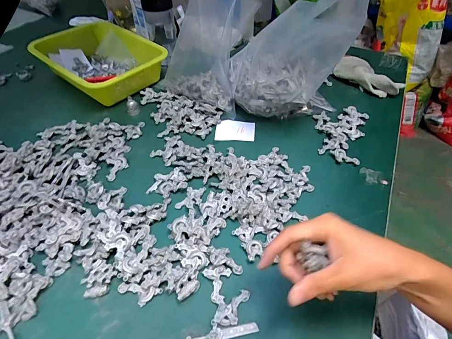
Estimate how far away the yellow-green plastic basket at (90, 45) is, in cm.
67.2
